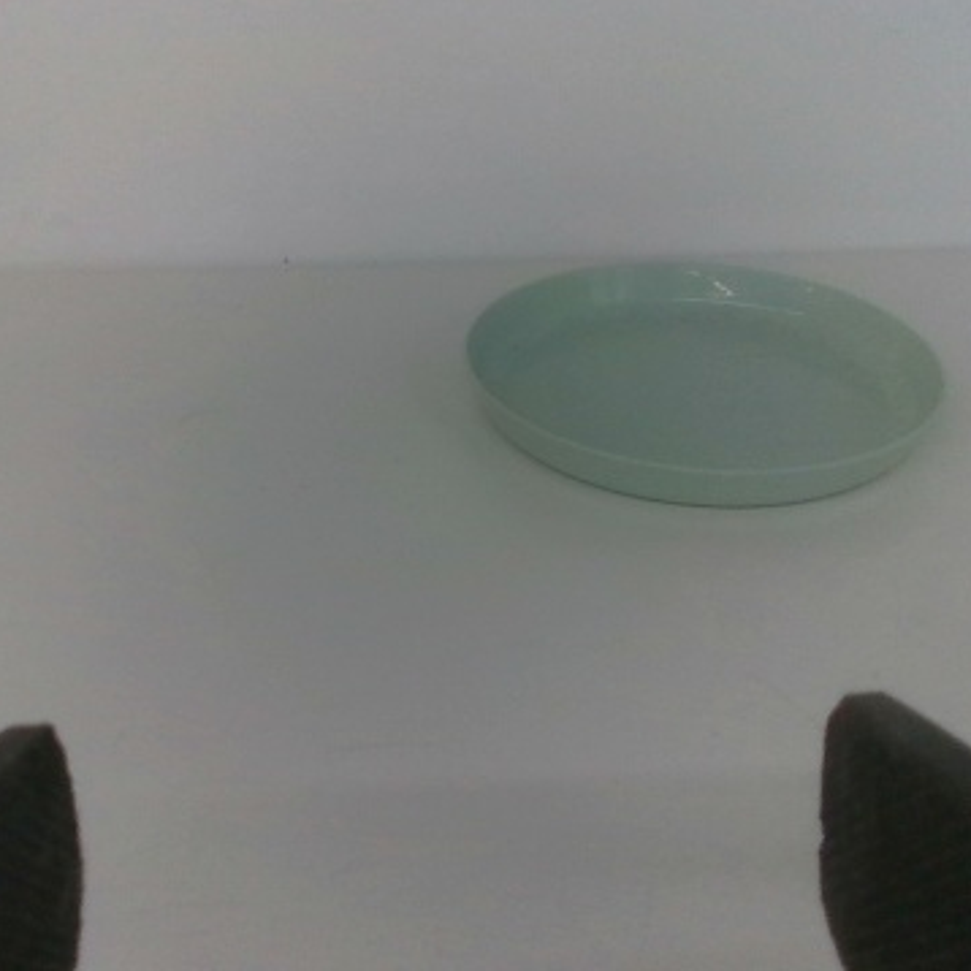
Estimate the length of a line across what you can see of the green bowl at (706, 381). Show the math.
Real span: about 18.1 cm
Edge pixels: (478, 383), (945, 383)
Span in the image = 945 - 478 = 467 px
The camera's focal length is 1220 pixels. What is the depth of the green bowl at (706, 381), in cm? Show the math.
Distance from the camera = focal length * real span / span in the image = 1220 * 18.1 / 467 = 47.3 cm
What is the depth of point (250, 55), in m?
0.574
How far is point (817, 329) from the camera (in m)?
0.539
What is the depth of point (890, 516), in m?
0.429
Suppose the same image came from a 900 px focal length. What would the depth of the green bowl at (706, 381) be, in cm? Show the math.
Distance from the camera = focal length * real span / span in the image = 900 * 18.1 / 467 = 34.9 cm
